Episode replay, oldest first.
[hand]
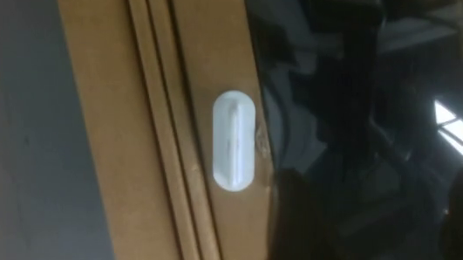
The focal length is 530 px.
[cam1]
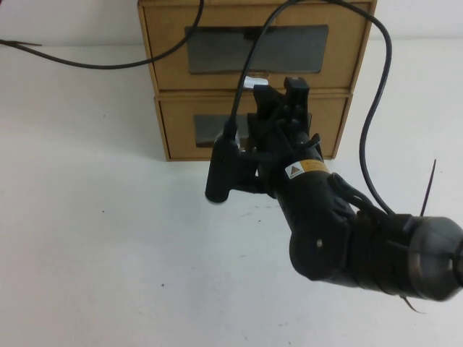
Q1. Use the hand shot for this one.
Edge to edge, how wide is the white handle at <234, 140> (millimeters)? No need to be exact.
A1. About 16 mm

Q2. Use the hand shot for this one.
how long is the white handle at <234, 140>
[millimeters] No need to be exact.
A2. About 40 mm

